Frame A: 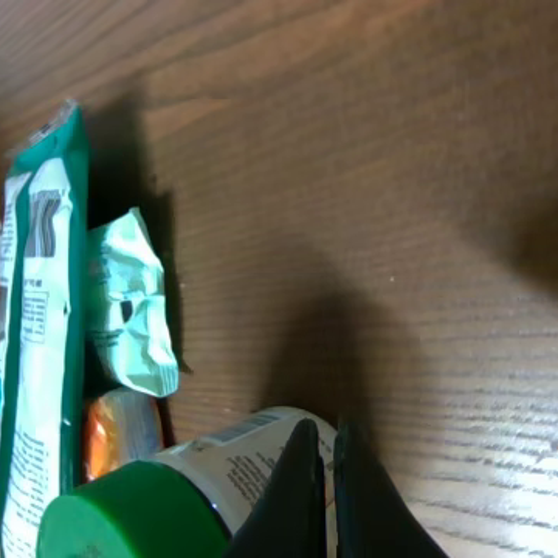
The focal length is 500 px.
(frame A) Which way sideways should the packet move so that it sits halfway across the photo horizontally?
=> right
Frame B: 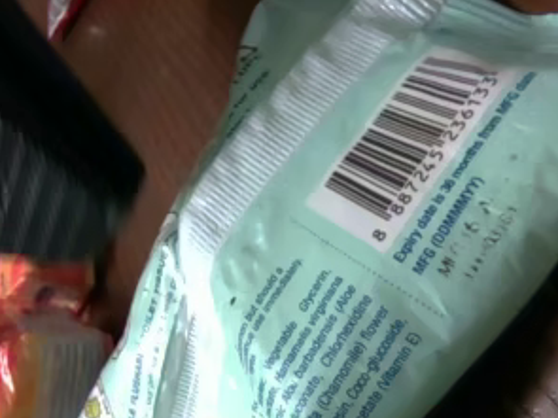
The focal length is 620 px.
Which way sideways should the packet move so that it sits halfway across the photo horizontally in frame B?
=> left
